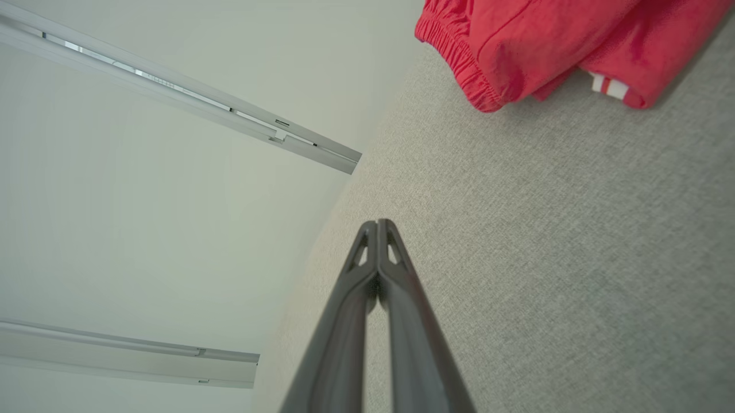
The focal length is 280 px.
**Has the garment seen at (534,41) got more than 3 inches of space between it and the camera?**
Yes

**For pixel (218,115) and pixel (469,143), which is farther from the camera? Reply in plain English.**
Given pixel (218,115) and pixel (469,143), the farther one from the lens is pixel (218,115).

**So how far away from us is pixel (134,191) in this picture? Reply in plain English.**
The depth at pixel (134,191) is 29.4 inches.

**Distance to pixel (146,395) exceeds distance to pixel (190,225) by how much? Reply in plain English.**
The extra depth of pixel (146,395) over pixel (190,225) is 6.4 inches.

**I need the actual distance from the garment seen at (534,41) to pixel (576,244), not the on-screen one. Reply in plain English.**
Taking depth into account, the garment seen at (534,41) and pixel (576,244) are 4.0 inches apart.

